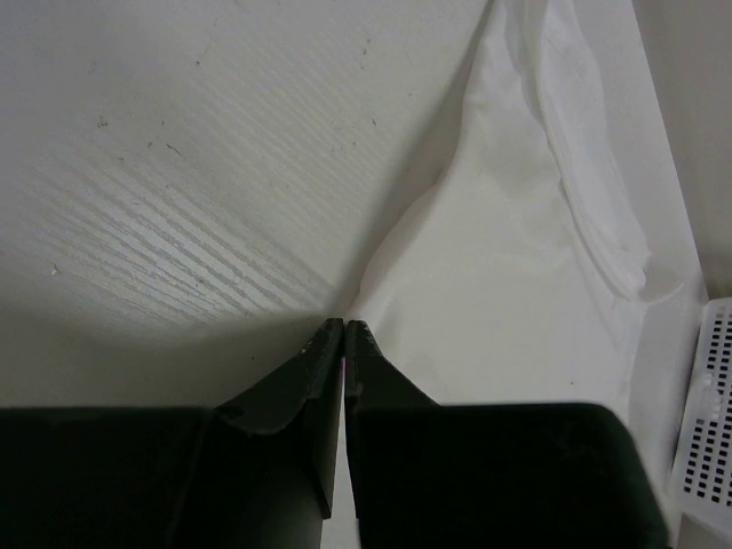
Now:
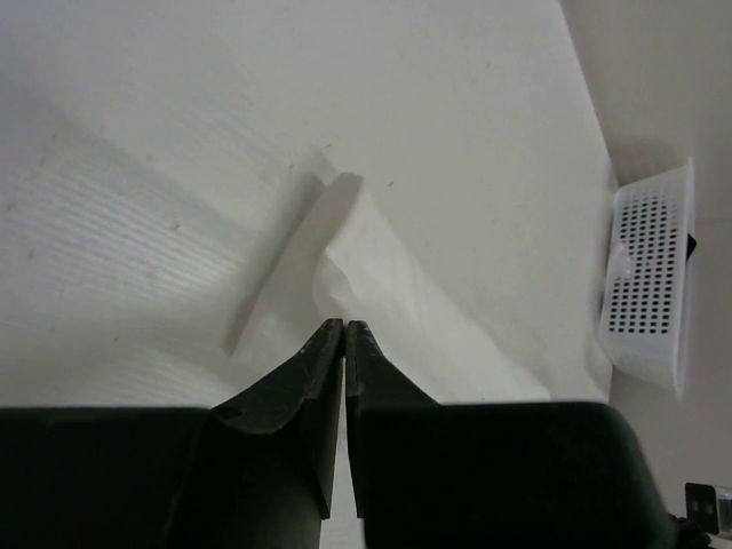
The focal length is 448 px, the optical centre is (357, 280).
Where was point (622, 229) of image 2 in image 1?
[710, 356]
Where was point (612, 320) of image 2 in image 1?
[689, 477]
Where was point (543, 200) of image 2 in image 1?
[613, 357]
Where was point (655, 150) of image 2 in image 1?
out of view
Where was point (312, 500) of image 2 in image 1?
on the gripper
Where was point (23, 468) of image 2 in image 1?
on the gripper
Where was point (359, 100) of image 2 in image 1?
hidden
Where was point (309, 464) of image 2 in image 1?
on the gripper
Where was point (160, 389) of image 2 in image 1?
out of view
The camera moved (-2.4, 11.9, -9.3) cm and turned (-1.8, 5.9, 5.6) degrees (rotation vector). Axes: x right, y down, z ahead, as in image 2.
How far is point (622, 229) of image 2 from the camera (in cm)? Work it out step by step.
Match in image 1: (710, 356)
Lens distortion: small
Without the rotation = (710, 356) rotated by (1.8, -5.9, -5.6) degrees = (644, 307)
Parallax in y = 307 − 229 = 78 px
Pixels from centre = 307 − 280 = 27 px
Depth = (focal length × move down − pixels from centre × move ahead) ÷ parallax = (448 × 11.9 − 27 × (-9.3)) ÷ 78 = (5331.2 − (-251.1)) ÷ 78 = 5582.3 ÷ 78 = 71.6 cm
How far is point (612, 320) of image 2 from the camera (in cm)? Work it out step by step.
Match in image 1: (689, 477)
Lens distortion: small
Without the rotation = (689, 477) rotated by (1.8, -5.9, -5.6) degrees = (634, 419)
Parallax in y = 419 − 320 = 99 px
Pixels from centre = 419 − 280 = 139 px
Depth = (focal length × move down − pixels from centre × move ahead) ÷ parallax = (448 × 11.9 − 139 × (-9.3)) ÷ 99 = (5331.2 − (-1292.7)) ÷ 99 = 6623.9 ÷ 99 = 66.9 cm
